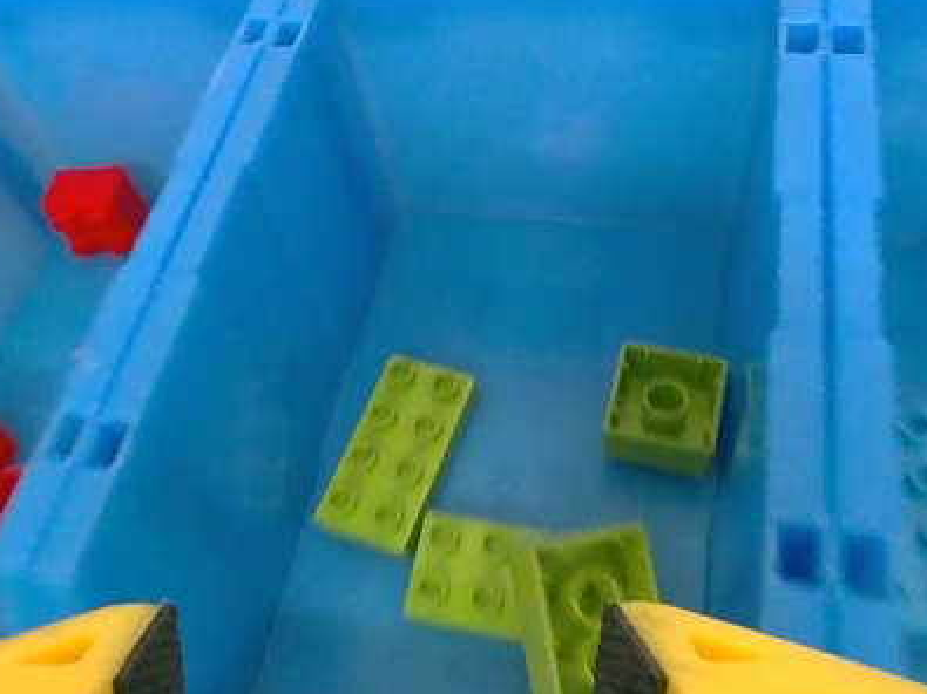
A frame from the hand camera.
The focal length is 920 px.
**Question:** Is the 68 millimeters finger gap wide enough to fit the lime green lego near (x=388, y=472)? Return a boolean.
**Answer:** True

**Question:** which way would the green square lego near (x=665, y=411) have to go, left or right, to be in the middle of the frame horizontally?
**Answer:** left

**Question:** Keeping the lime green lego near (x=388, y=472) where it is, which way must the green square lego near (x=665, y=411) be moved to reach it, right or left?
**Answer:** left

